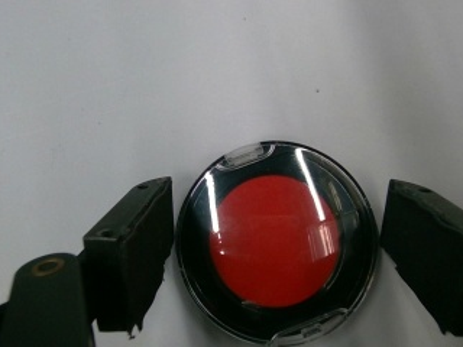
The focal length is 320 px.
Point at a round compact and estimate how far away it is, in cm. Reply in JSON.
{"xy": [278, 229], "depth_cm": 9.9}
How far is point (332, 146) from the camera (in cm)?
11.3
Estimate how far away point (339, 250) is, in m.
0.098
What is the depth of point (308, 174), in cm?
10.2
